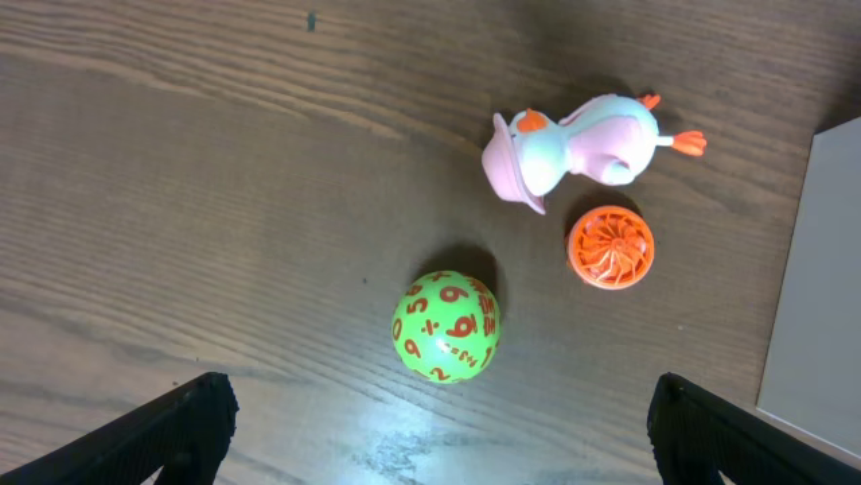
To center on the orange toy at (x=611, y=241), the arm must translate right.
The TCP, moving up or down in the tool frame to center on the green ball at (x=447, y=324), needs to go 2.8 inches down.
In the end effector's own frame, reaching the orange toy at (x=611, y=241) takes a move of 4.3 inches to the right, 1.8 inches down and 6.8 inches forward.
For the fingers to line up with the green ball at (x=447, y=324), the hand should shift 0.3 inches to the right.
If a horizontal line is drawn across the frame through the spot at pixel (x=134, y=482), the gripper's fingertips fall above it.
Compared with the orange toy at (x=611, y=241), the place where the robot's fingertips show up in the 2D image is lower.
